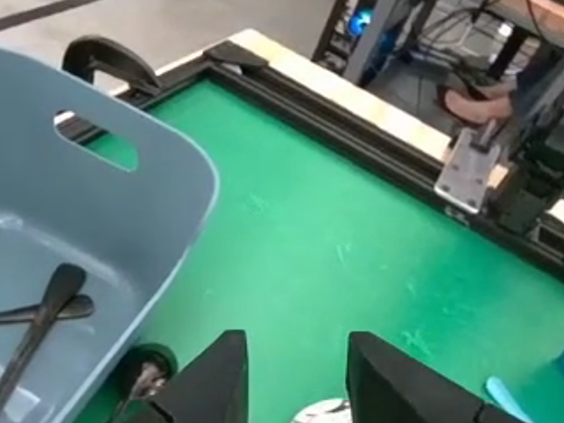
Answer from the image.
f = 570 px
**Question:** Estimate the distance from the camera to point <171, 14>. [feet] A rough figure will do.
**Answer:** 9

**Question:** Could you estimate how far point <108, 381> is from the camera in feet? A rough figure will do.
**Answer:** 1

**Question:** Depth estimate for point <129, 62>, please. [feet] A rough figure will do.
**Answer:** 2

**Question:** What's the camera's distance to point <519, 97> in feet? A rough figure will do.
**Answer:** 7

**Question:** Which is more close to camera, point <122, 300> or point <185, 36>?
**Answer:** point <122, 300>

**Question:** What's the depth of point <349, 67> in this frame in feet? A rough figure will do.
**Answer:** 6

